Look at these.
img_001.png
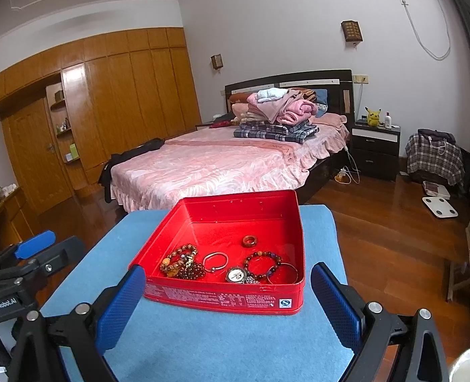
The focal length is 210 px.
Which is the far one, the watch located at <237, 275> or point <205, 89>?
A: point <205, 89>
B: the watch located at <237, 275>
A
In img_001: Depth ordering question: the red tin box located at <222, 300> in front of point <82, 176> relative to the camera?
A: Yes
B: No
A
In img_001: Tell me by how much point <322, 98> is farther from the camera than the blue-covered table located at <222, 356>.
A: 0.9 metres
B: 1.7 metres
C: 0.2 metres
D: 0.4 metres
B
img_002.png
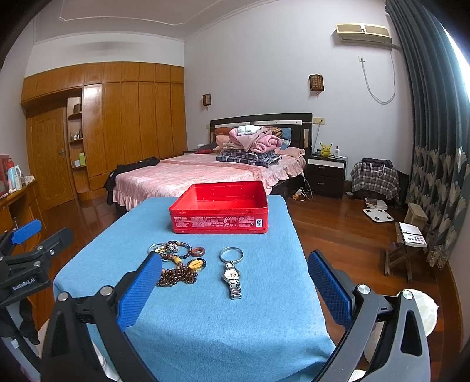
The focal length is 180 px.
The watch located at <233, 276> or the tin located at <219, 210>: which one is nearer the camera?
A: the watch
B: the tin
A
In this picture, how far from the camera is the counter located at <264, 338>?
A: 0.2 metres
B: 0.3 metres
A
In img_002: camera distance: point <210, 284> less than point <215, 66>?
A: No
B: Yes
B
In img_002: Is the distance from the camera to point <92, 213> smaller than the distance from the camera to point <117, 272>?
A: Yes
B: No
B
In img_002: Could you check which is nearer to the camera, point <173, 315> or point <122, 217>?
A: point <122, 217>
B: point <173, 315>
B
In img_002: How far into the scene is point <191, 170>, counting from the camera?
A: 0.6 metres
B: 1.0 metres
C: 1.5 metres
C
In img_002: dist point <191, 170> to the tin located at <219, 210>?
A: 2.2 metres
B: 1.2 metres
B
